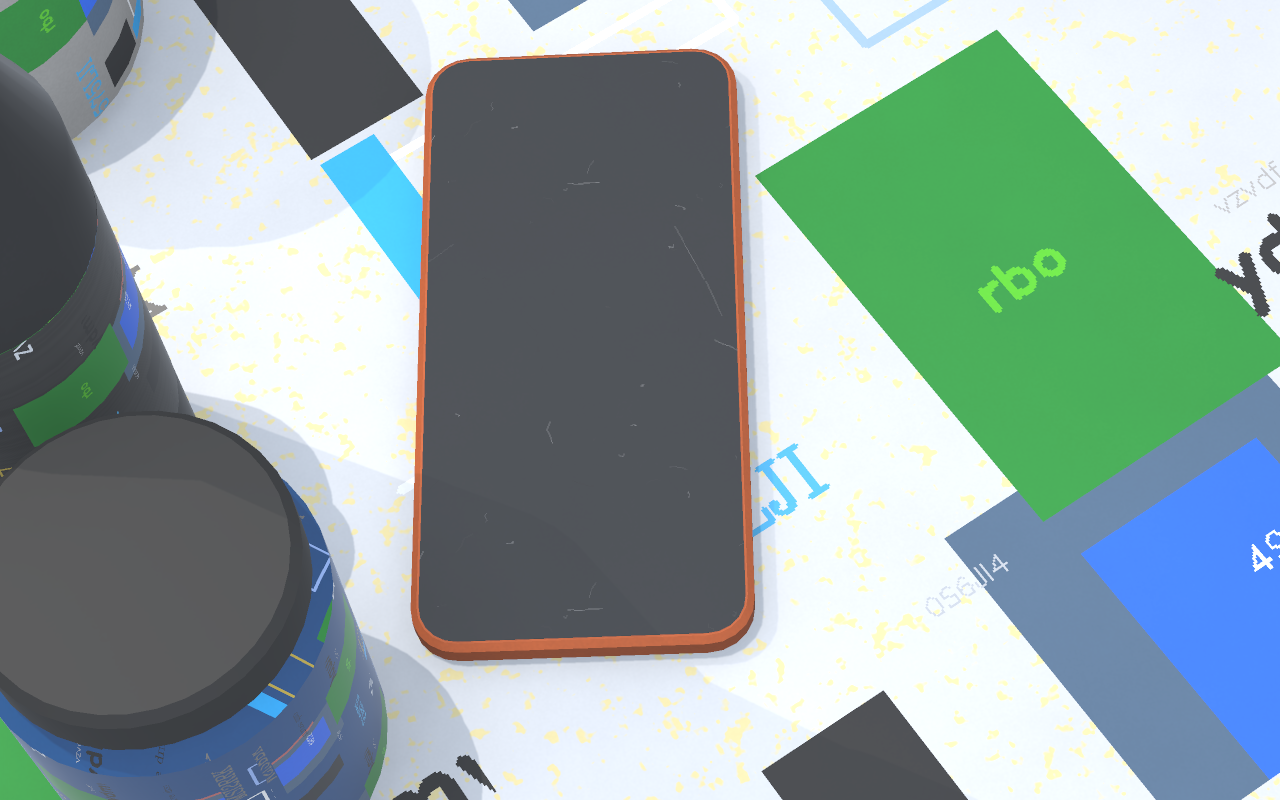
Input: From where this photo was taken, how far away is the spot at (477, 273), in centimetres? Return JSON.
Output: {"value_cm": 64}
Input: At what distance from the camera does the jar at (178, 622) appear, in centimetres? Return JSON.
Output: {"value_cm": 50}
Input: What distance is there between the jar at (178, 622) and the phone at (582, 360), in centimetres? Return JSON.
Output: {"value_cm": 15}
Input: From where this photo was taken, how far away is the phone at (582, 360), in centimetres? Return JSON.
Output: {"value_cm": 62}
